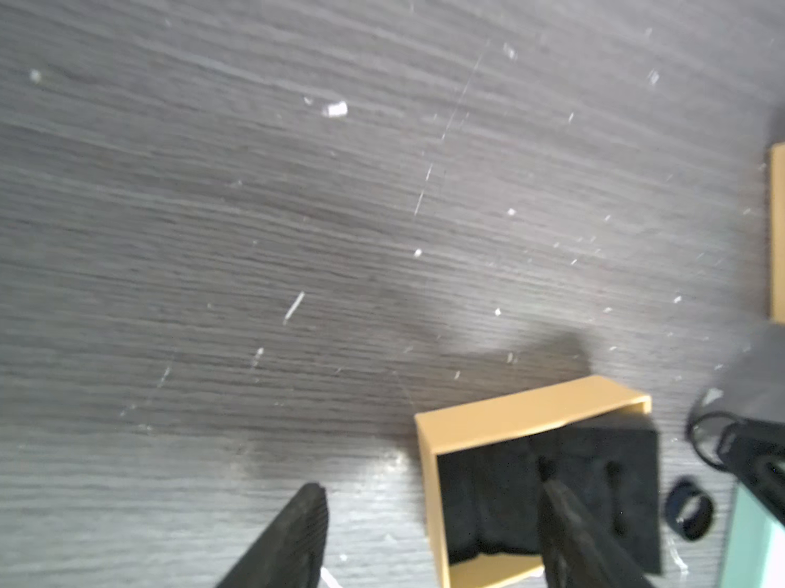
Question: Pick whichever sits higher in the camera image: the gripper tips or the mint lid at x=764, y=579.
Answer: the gripper tips

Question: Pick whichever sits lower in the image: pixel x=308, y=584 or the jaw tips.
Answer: pixel x=308, y=584

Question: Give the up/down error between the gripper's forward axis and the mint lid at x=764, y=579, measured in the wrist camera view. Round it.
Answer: down 9 centimetres

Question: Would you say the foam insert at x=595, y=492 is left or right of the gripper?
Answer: right

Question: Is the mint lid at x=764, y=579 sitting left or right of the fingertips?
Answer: right

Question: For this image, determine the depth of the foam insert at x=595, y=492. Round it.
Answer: approximately 11 centimetres

